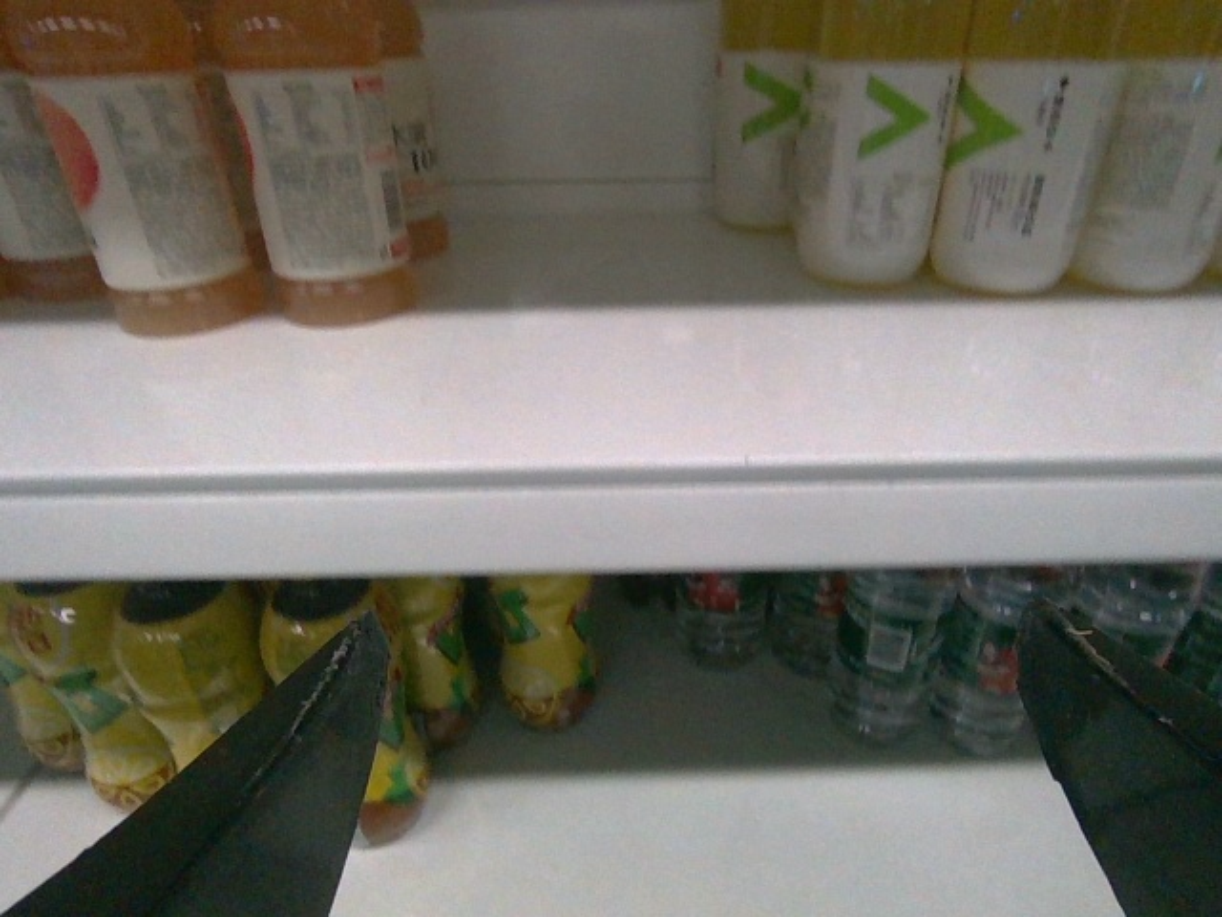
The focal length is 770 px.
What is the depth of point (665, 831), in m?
0.462
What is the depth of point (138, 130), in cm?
31.2
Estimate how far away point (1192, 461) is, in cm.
25.3
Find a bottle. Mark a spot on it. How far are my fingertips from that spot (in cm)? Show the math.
Where the fingertips would meet: pixel (694, 651), depth ≈ 10.0 cm
Bottle: pixel (302, 58), depth ≈ 30.9 cm
Ahead = object depth - fingertip depth = 30.9 - 10.0 = 20.9 cm
Right of the fingertips ≈ -14.0 cm
Down from the fingertips ≈ -19.3 cm
Straight-line distance = √(ahead² + right² + down²) = √(20.9² + (-14.0)² + (-19.3)²) = 31.7 cm
